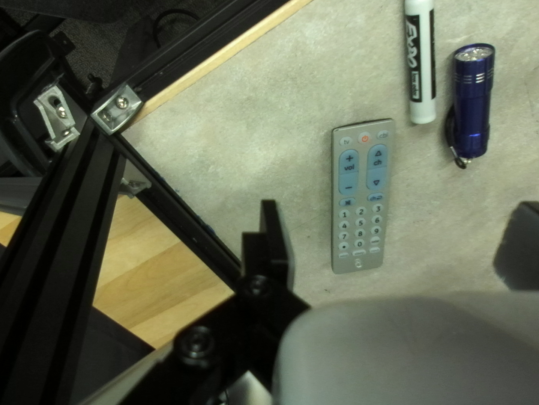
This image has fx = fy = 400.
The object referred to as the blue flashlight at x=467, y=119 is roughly 98 millimetres long.
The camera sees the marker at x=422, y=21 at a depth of 262 millimetres.
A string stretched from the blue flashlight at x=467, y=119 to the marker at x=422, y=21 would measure 90 millimetres.
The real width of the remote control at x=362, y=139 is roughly 47 millimetres.
